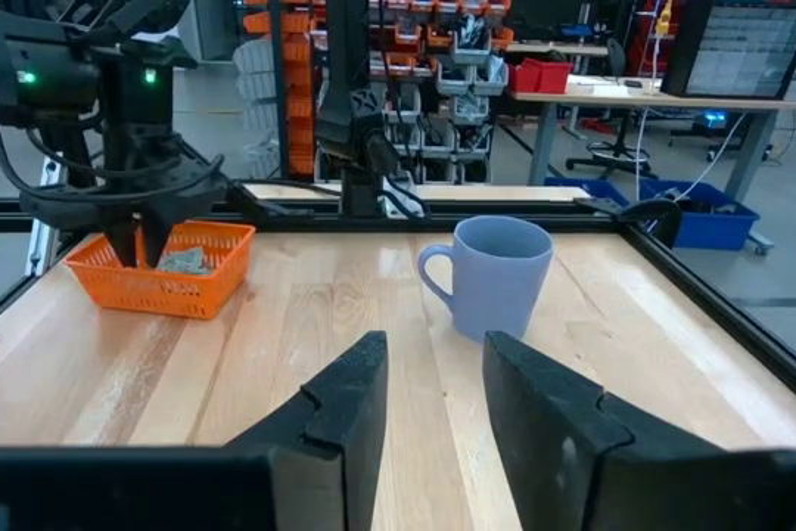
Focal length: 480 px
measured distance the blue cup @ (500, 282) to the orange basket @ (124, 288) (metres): 0.345
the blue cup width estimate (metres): 0.110
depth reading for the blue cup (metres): 0.405
